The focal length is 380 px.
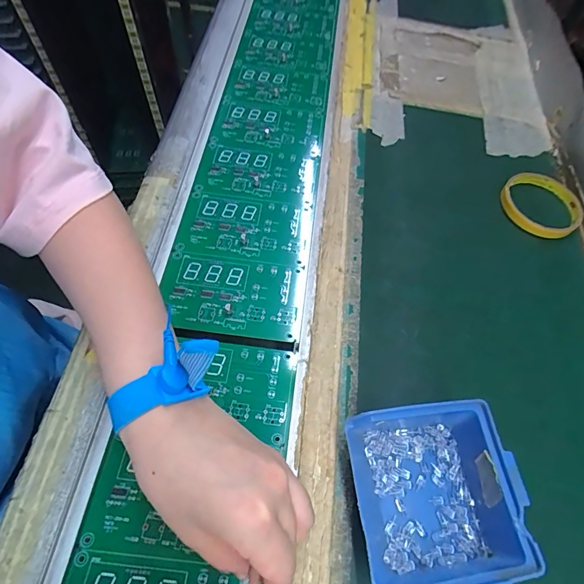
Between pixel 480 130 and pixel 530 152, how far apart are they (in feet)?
0.21

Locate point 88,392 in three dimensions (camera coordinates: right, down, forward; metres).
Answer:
(-0.149, 0.075, 0.282)

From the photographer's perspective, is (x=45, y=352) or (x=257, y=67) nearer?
(x=45, y=352)

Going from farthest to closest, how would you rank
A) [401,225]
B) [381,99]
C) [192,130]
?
[381,99] > [192,130] > [401,225]

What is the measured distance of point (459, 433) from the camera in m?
0.27

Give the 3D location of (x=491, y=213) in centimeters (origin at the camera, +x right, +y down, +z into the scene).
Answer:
(21.4, -8.3, 41.5)

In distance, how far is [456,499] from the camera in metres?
0.25

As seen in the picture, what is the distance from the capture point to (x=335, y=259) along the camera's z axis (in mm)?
360

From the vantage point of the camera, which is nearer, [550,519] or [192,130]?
[550,519]

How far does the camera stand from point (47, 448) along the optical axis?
0.26 meters

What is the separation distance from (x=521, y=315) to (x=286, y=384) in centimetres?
22.0

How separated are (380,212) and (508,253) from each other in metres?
0.13

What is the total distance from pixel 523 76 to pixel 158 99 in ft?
2.12

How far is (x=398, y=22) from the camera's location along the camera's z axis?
2.161 feet

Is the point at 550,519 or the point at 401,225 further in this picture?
the point at 401,225

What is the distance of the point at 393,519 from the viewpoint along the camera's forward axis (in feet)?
0.81

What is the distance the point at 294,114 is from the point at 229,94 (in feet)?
0.29

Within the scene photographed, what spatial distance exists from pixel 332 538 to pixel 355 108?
0.47 meters

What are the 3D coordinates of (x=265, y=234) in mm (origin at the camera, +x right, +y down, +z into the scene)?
(-26, -55, 386)

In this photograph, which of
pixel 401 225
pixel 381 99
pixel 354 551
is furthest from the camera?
pixel 381 99

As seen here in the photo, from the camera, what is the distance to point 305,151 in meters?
0.46

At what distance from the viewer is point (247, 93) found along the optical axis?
1.692 feet

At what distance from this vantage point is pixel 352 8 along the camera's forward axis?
66.4cm
